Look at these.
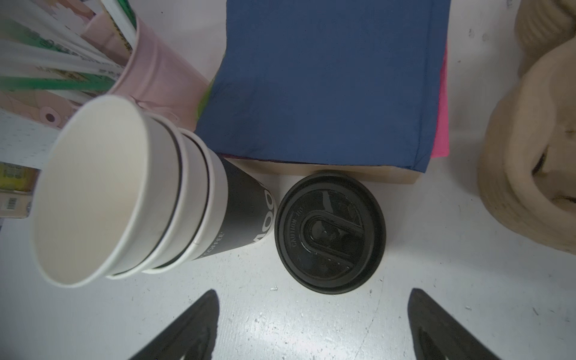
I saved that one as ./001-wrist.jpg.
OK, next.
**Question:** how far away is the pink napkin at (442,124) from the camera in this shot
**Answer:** 132 mm from the camera.

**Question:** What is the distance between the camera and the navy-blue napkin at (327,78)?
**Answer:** I'd say 166 mm.

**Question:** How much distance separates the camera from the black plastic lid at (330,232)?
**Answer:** 153 mm, roughly.

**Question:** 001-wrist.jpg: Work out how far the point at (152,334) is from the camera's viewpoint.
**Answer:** 234 mm, roughly.

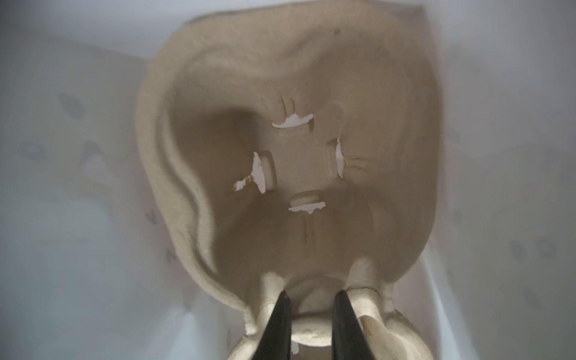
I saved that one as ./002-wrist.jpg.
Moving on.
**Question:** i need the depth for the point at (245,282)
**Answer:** The depth is 99 mm.

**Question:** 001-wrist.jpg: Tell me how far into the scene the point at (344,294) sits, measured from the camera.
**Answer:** Somewhere near 182 mm.

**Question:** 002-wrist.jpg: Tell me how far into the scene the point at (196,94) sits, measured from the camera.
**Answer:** Close to 75 mm.

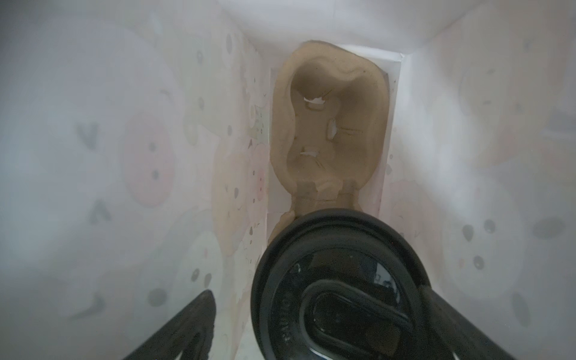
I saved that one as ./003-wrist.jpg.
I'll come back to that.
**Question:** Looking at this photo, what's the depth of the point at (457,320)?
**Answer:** It's about 70 mm away.

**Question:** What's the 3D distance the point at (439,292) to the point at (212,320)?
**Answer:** Estimated: 139 mm.

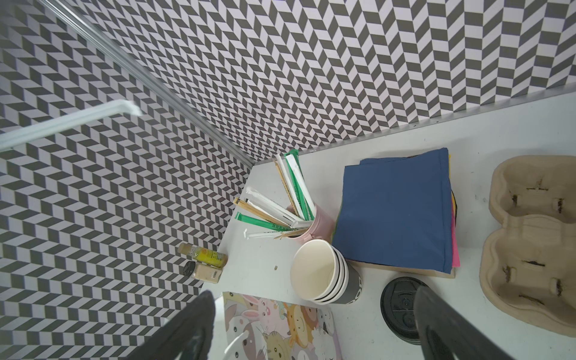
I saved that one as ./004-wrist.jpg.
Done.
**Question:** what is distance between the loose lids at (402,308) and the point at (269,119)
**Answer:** Close to 559 mm.

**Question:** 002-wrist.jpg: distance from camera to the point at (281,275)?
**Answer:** 99 mm or so.

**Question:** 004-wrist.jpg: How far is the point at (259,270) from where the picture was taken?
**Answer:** Roughly 550 mm.

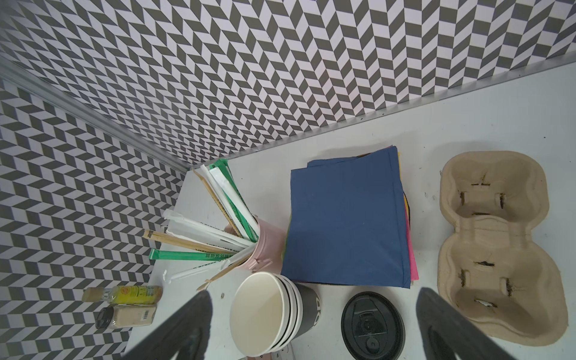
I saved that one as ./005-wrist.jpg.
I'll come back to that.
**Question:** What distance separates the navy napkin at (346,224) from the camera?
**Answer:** The depth is 330 mm.

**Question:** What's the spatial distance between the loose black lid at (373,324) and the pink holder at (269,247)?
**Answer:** About 189 mm.

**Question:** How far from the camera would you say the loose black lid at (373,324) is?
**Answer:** 277 mm or so.

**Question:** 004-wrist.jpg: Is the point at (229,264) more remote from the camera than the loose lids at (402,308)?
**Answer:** yes

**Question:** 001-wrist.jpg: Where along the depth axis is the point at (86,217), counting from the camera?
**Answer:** Approximately 107 mm.

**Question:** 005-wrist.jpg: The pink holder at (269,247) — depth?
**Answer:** I'd say 362 mm.

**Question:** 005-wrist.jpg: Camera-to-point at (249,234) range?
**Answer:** It's about 358 mm away.

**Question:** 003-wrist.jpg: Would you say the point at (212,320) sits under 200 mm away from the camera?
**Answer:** yes

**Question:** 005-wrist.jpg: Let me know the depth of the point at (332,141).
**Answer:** About 485 mm from the camera.

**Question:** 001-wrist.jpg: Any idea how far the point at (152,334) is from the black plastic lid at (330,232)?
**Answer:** approx 248 mm

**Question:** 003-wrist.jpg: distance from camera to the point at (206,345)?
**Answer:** The depth is 89 mm.

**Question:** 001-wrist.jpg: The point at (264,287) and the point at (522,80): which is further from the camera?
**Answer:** The point at (264,287) sits farther back.

